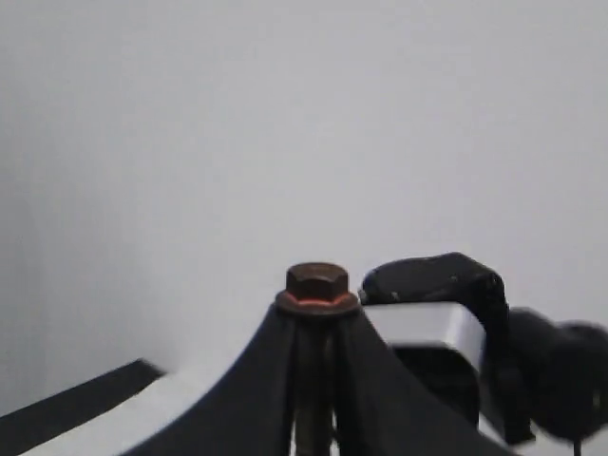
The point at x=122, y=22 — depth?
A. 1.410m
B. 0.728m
B. 0.728m

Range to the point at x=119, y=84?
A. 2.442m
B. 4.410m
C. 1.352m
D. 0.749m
D. 0.749m

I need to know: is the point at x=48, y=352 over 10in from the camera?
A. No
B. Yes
B. Yes

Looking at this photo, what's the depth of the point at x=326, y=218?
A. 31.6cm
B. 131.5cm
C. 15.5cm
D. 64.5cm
D. 64.5cm

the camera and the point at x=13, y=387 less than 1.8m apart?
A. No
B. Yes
B. Yes

